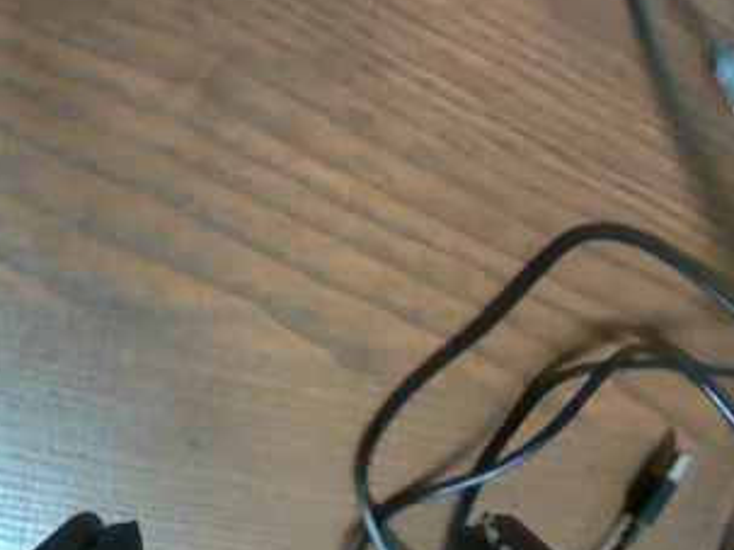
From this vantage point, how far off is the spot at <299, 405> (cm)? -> Roughly 25.6 centimeters.
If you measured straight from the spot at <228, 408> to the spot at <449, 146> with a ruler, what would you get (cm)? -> Best guess: 11.2 centimeters.
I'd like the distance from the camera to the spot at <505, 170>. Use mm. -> Looks like 277 millimeters.
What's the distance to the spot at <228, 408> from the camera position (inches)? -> Around 9.6 inches.
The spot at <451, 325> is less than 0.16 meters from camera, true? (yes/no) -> no
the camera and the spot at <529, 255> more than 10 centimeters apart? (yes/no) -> yes
